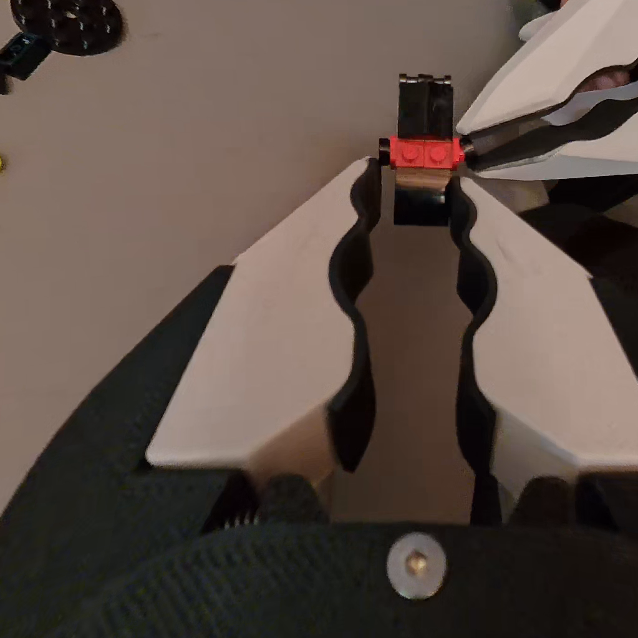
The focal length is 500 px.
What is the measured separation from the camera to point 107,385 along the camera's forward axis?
0.084 metres

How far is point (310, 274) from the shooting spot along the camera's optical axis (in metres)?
0.096

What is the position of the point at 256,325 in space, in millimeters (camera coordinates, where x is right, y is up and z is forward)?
(-9, 0, 89)

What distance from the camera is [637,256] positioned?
0.223 meters

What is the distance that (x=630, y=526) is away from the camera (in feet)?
0.185

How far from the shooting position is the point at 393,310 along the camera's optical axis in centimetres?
20.5

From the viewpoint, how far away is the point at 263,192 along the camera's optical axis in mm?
196

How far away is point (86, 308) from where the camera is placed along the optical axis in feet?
0.544

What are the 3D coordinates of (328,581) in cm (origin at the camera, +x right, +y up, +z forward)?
(0.2, -2.4, 5.6)

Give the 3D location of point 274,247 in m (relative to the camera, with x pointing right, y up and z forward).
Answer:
(-0.008, 0.016, 0.104)

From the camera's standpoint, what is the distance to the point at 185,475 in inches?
2.83

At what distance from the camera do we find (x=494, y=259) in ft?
0.305
